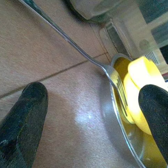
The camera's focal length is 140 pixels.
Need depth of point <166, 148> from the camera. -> 7.2 cm.
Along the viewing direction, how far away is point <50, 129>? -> 10.9 cm.
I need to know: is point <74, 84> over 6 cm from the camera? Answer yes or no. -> Yes.
